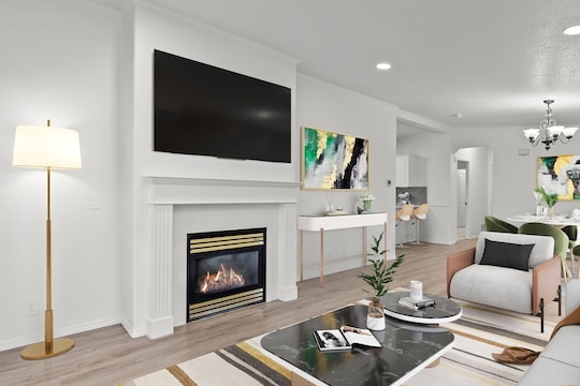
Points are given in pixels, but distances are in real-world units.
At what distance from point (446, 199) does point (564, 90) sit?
3.67 m

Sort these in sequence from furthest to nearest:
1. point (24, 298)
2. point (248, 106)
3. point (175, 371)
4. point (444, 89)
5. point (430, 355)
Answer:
1. point (444, 89)
2. point (248, 106)
3. point (24, 298)
4. point (175, 371)
5. point (430, 355)

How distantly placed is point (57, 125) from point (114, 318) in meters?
1.76

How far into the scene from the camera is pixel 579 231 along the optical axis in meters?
5.71

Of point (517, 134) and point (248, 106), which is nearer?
point (248, 106)

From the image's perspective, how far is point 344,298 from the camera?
13.3ft

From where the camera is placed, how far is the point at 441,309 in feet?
8.28

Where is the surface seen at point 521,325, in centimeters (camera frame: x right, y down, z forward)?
(217, 124, 324)

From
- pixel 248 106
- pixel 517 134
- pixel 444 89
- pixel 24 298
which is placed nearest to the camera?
pixel 24 298

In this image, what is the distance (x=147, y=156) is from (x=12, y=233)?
115cm

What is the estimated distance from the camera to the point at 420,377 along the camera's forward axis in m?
2.30

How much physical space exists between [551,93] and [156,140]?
546 centimetres

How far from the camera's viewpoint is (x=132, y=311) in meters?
3.08

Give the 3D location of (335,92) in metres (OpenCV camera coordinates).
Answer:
(0.69, -1.50, 5.31)

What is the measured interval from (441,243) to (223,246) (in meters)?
6.33

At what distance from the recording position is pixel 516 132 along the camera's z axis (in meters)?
7.69

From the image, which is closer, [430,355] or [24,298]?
[430,355]

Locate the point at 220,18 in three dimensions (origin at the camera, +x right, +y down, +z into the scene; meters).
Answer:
(-0.63, -1.59, 3.30)

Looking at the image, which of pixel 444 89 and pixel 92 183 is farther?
pixel 444 89

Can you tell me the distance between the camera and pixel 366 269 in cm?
560

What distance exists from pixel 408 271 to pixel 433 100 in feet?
9.41

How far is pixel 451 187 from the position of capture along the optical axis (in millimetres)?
8165

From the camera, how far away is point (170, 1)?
303 centimetres
